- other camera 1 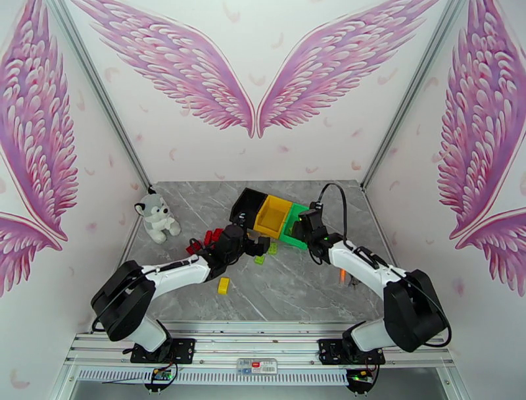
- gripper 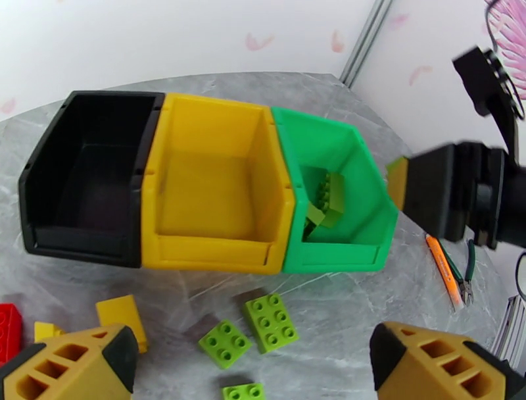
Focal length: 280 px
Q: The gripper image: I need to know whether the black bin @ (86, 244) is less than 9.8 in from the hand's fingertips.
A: Yes
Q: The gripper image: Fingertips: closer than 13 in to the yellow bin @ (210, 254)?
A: Yes
